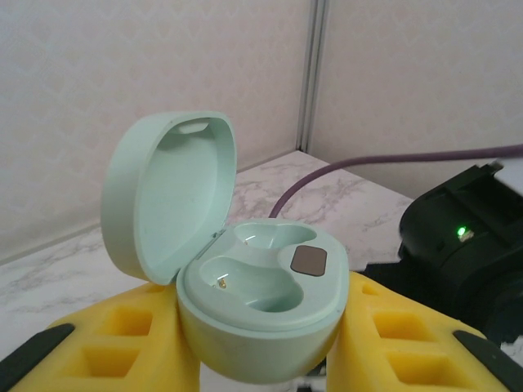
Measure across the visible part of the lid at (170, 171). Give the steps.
True size: about 3.7 cm
Edges: (154, 282), (179, 112)
Apparent size = sqrt((179 - 154)^2 + (282 - 112)^2) = 172 px
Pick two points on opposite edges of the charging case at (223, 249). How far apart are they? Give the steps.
True size: about 6.0 cm
Edges: (122, 138), (322, 358)
Apparent size = sqrt((322 - 122)^2 + (358 - 138)^2) = 297 px
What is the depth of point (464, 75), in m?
0.65
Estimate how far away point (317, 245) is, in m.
0.09
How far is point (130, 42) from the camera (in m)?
0.54
